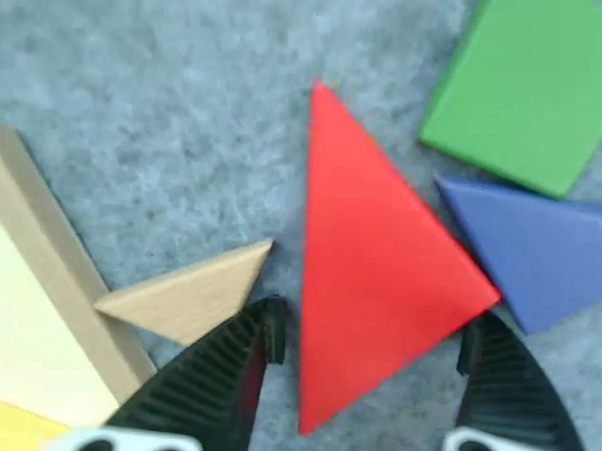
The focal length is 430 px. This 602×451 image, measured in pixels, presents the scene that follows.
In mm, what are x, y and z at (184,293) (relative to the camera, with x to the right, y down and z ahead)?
(-29, 17, 106)

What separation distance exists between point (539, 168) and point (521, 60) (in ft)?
0.074

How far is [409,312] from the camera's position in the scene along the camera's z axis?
102 millimetres

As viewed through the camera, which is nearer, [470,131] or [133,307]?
[470,131]

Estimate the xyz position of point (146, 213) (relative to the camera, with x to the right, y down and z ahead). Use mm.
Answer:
(-39, -3, 110)

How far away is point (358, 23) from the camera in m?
0.091

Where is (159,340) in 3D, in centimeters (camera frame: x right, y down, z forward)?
(-4.0, 3.3, 12.3)

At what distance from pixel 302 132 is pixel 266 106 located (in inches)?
0.40

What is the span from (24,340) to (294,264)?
0.266ft

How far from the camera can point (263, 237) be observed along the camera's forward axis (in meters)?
0.110

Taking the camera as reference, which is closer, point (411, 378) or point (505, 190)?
point (505, 190)

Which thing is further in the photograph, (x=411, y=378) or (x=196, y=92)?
(x=411, y=378)

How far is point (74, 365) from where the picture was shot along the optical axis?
12.6 cm

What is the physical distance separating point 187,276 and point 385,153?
56 millimetres

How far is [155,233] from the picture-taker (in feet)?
0.366

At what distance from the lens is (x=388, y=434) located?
0.425 ft

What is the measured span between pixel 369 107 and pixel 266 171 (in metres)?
0.028

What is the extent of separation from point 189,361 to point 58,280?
0.043 m

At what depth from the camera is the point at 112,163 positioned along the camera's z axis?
106 mm

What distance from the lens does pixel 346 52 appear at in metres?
0.093

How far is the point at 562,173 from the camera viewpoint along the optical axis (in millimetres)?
89
